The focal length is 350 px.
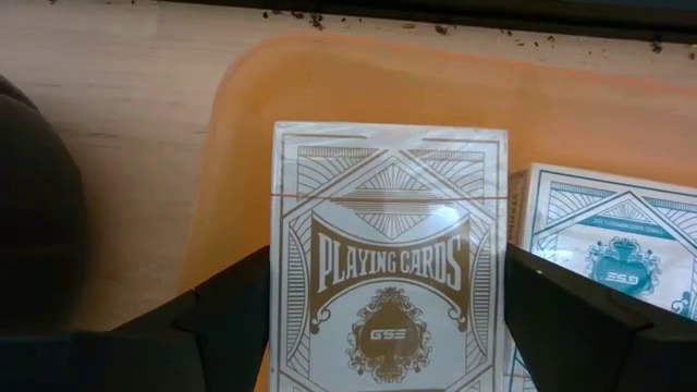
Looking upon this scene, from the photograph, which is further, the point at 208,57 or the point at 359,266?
the point at 208,57

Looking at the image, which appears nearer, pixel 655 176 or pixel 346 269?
pixel 346 269

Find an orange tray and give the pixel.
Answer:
(252, 120)

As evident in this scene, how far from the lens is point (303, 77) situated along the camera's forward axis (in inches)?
5.60

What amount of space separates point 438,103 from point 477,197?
0.188 ft

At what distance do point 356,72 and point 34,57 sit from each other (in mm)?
141

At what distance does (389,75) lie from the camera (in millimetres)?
140

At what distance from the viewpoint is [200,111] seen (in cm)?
14.5

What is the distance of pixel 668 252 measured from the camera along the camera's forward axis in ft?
0.340

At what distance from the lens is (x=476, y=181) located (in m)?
0.093

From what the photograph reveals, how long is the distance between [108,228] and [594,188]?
7.02 inches

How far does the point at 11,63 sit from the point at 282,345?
0.174 metres

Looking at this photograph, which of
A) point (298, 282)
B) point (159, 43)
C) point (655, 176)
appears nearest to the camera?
point (298, 282)

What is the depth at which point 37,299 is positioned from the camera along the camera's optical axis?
0.361ft

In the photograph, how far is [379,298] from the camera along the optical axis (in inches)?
3.56

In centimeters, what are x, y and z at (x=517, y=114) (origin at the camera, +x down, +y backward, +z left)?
(-3.2, -13.3, -6.4)

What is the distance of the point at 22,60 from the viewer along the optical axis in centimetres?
15.2

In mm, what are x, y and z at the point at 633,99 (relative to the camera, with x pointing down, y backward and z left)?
(-37, -131, -107)
